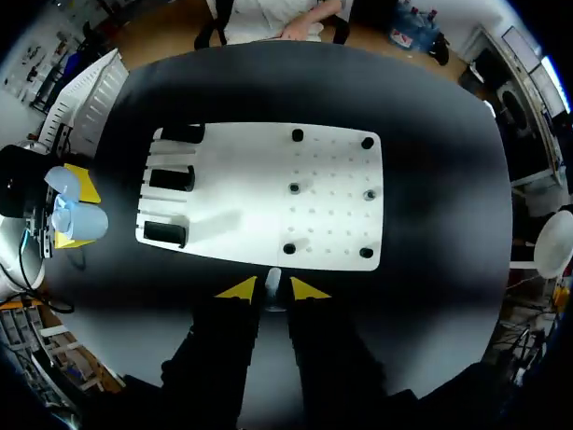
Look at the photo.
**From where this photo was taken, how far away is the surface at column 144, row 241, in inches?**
It's 8.0 in away.

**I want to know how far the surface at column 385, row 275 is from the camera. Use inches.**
7.9 in from the camera.

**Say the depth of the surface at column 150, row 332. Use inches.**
7.8 in, roughly.

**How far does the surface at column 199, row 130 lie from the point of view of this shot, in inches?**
Depth: 7.6 in.

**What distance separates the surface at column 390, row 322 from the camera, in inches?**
Roughly 7.7 in from the viewpoint.

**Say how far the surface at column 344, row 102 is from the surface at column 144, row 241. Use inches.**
Straight line: 12.5 in.

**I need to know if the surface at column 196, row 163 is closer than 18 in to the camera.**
yep

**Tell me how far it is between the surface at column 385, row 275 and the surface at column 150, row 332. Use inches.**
Around 12.9 in, point to point.

